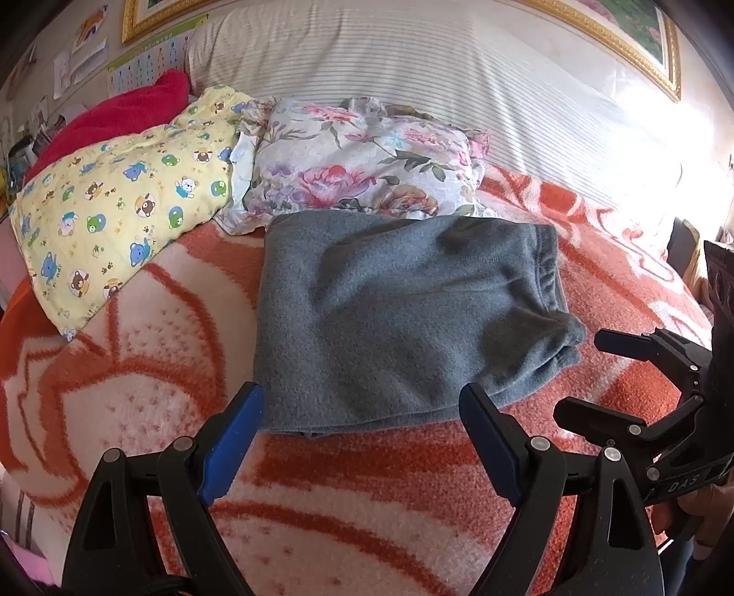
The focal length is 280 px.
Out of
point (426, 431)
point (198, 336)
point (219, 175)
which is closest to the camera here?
point (426, 431)

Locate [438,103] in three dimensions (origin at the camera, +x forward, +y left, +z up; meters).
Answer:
(0.457, -0.156, 0.421)

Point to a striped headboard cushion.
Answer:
[436, 68]

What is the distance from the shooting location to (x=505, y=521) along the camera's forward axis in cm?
17.0

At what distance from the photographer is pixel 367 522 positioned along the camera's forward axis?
0.17m

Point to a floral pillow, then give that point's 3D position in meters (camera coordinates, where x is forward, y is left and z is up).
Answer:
(367, 160), at (0.409, -0.008, 0.235)

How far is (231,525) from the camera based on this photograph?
157mm

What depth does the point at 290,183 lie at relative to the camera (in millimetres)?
404

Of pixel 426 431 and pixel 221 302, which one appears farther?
pixel 221 302

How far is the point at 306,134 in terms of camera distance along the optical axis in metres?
0.41

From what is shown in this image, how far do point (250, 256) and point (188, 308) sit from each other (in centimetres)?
11.2

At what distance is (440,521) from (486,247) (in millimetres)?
274

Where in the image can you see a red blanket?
(106, 123)

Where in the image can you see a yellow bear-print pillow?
(119, 215)

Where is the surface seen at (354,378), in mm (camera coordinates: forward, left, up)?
(209, 6, -53)

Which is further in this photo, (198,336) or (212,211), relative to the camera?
(212,211)

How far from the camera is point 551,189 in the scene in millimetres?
543

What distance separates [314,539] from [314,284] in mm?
228

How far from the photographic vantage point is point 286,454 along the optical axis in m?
0.21

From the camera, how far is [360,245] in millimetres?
295

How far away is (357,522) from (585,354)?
340 mm
